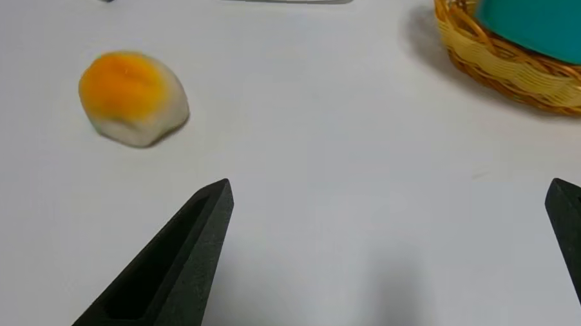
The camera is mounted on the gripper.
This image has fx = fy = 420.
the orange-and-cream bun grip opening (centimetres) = 6
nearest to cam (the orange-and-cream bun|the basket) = orange-and-cream bun
